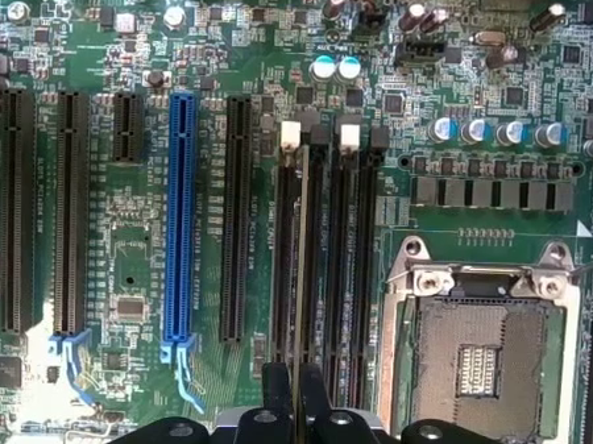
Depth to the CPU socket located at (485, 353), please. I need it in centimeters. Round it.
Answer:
roughly 21 centimeters
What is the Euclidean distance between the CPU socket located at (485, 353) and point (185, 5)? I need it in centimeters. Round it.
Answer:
roughly 17 centimeters
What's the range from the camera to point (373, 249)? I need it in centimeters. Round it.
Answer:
roughly 20 centimeters
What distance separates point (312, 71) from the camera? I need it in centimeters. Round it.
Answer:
roughly 19 centimeters
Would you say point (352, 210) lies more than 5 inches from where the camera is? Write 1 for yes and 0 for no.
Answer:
1
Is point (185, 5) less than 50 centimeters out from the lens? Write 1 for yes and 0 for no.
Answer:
1
